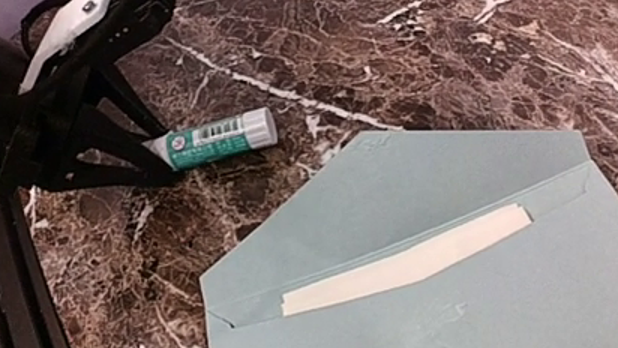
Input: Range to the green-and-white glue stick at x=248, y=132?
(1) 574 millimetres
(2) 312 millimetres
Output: 2
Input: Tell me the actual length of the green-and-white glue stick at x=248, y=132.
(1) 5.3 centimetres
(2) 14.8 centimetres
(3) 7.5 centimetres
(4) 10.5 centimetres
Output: 3
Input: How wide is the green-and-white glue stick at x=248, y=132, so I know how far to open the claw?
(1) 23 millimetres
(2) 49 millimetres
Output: 1
